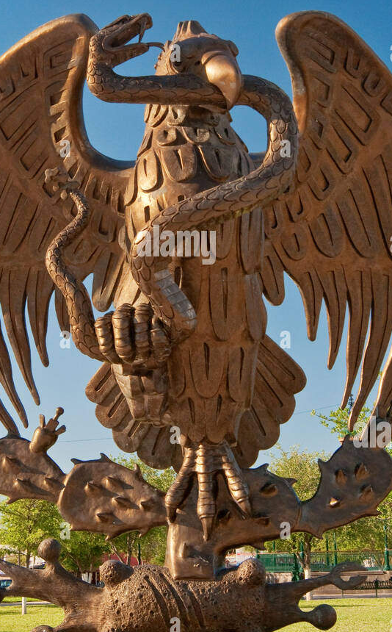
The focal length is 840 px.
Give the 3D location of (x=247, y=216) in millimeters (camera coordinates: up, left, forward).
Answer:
(601, -307, 5069)

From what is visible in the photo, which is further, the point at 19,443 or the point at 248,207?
the point at 19,443

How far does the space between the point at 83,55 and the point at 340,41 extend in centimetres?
168

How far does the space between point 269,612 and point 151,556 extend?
24841 mm

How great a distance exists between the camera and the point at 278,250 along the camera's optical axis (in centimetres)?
589

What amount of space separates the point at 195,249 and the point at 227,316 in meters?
0.47

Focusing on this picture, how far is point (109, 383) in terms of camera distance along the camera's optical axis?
5760 millimetres

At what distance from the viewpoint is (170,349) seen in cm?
500

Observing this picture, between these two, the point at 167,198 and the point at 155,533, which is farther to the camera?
the point at 155,533

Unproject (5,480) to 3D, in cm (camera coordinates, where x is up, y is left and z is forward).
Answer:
(-107, 124, 549)

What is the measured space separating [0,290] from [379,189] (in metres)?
2.74

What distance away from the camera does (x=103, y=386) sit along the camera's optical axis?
5767 mm

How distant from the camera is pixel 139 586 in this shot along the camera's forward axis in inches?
198

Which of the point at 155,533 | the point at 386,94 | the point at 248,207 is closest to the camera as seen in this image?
the point at 248,207

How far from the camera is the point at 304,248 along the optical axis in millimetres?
5891

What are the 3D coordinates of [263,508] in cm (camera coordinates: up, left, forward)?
(-120, -42, 535)

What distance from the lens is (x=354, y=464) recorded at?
560 cm

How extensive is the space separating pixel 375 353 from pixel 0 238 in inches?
109

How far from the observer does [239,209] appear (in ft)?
15.3

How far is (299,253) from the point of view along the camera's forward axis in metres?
5.88

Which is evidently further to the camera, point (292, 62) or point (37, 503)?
point (37, 503)

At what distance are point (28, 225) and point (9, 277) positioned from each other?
0.39 m

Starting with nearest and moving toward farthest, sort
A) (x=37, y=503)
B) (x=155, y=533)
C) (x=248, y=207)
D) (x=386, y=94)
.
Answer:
(x=248, y=207) → (x=386, y=94) → (x=37, y=503) → (x=155, y=533)
